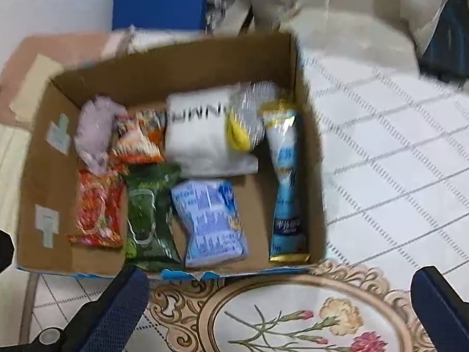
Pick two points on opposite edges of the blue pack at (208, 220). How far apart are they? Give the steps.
True size: about 9.5 cm
Edges: (201, 180), (217, 264)
Apparent size = sqrt((217 - 201)^2 + (264 - 180)^2) = 86 px
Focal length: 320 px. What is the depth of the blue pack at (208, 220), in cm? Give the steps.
Distance from the camera = focal length * true size / apparent size = 320 * 9.5 / 86 = 35.3 cm
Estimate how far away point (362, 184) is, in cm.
38.4
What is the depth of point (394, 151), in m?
0.397
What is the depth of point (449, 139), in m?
0.400
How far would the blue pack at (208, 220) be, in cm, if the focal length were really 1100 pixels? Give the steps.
Distance from the camera = focal length * true size / apparent size = 1100 * 9.5 / 86 = 121.5 cm
